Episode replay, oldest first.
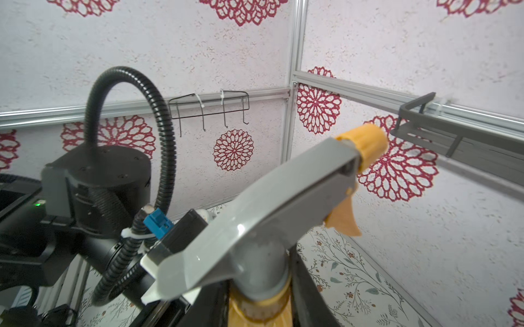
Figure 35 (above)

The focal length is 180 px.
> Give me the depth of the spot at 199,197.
73.2 cm.
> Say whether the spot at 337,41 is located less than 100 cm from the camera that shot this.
Yes.
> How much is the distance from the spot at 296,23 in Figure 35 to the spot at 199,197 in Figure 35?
67.9 cm.
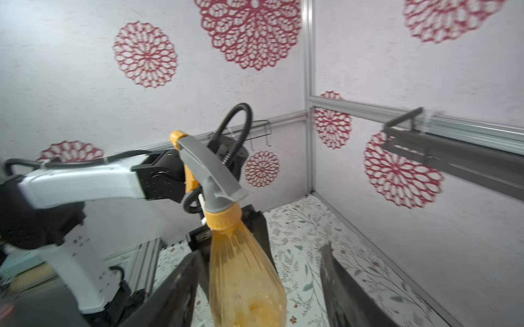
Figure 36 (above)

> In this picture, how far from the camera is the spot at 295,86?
74.9 cm.
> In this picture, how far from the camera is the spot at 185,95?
63.6 cm.
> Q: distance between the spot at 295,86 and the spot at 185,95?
42.4 cm.
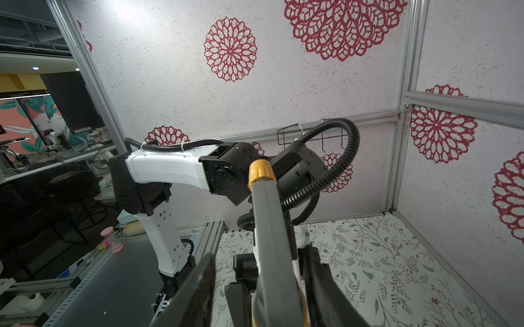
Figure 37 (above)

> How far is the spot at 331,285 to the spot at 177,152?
30.1 cm.
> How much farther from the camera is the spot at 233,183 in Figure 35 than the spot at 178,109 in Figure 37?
11.4 cm.
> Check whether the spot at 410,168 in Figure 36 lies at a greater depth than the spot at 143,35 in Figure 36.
No.
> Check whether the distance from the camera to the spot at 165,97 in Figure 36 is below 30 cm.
No.
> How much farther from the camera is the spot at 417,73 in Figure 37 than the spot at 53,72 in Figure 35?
15.9 cm.
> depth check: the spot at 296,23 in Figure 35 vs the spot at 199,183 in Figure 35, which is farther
The spot at 199,183 in Figure 35.
